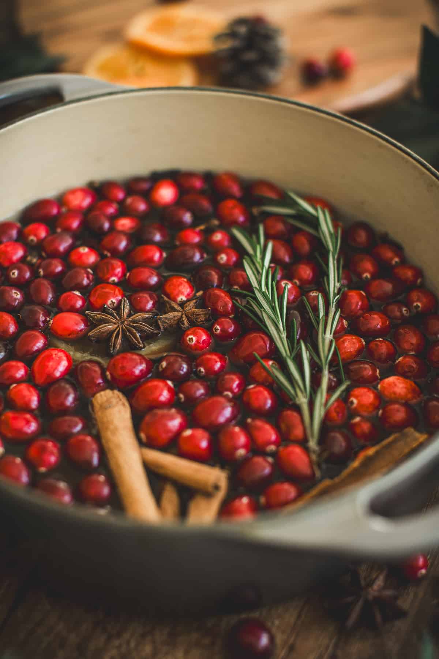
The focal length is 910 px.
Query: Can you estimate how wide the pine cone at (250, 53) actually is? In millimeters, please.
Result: 45 millimeters
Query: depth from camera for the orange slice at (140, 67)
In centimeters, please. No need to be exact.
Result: 58 centimeters
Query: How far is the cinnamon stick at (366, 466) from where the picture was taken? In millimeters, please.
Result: 326 millimeters
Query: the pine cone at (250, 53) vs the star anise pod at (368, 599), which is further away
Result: the pine cone
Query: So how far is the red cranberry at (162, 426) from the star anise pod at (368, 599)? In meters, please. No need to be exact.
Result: 0.10 meters
